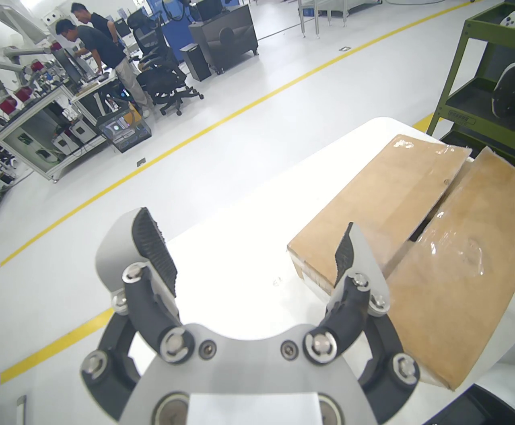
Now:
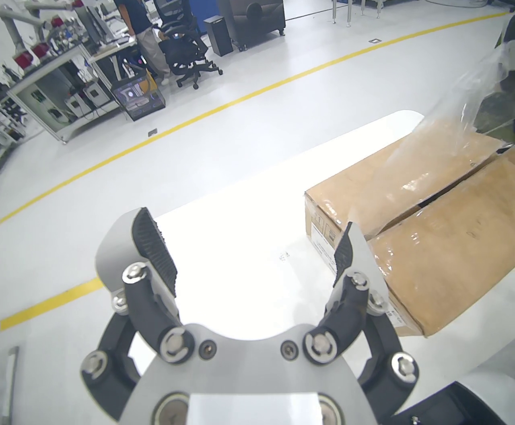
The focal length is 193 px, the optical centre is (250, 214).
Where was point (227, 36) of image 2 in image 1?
[204, 61]
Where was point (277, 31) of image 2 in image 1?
[250, 51]
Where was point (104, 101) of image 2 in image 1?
[91, 137]
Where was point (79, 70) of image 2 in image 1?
[63, 109]
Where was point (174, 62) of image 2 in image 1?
[155, 92]
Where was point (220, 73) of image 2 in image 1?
[201, 97]
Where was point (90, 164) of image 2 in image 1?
[82, 200]
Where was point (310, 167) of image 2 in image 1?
[293, 186]
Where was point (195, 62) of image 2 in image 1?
[176, 90]
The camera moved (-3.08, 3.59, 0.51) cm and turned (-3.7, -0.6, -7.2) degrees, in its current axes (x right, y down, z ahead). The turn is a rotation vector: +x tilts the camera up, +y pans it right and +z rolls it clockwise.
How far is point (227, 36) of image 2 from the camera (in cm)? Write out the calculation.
Match in image 1: (204, 61)
Lens distortion: too large to triangulate
Depth: about 283.2 cm
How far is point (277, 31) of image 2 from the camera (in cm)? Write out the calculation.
Match in image 1: (250, 51)
Lens distortion: too large to triangulate
Depth: about 297.2 cm
